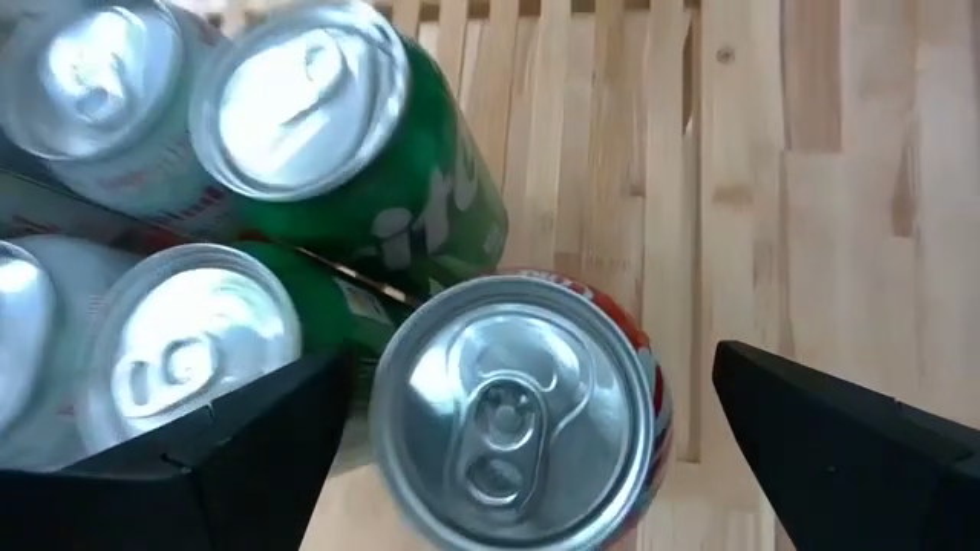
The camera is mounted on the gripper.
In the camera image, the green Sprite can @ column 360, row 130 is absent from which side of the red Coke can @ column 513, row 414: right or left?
Right
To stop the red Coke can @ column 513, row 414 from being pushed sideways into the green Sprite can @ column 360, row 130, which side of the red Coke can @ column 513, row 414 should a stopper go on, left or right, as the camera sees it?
Left
